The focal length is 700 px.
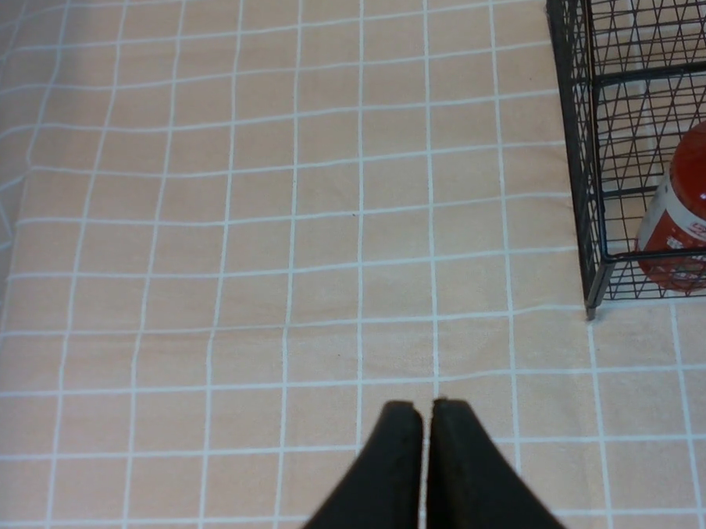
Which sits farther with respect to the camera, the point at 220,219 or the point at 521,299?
the point at 220,219

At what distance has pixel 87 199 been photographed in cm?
52.3

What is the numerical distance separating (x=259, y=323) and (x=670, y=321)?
0.833 feet

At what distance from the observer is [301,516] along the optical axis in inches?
16.33

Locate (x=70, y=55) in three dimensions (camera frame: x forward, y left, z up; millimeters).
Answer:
(575, 219, 163)

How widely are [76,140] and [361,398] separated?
294mm

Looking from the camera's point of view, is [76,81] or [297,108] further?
[76,81]

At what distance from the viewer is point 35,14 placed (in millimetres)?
598

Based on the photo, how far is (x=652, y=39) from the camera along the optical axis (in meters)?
0.47

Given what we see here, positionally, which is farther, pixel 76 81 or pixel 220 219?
pixel 76 81

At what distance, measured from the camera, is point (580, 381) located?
403 mm

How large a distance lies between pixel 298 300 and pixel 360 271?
4.4 cm

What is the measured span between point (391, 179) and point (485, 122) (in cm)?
7.5

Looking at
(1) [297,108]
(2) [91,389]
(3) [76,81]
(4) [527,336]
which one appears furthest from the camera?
(3) [76,81]

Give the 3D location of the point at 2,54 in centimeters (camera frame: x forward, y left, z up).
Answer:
(59.0, 27.6, 16.7)

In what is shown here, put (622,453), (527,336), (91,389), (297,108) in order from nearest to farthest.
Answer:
(622,453)
(527,336)
(91,389)
(297,108)

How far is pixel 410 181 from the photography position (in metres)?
0.47

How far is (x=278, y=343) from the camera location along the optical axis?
45.3 cm

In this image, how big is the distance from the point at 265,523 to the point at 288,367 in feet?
0.30

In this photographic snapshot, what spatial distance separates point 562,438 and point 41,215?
38.8 cm

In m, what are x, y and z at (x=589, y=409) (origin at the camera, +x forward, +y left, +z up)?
(0.397, -0.136, -0.084)

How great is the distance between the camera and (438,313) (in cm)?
43.7

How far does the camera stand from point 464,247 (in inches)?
17.64
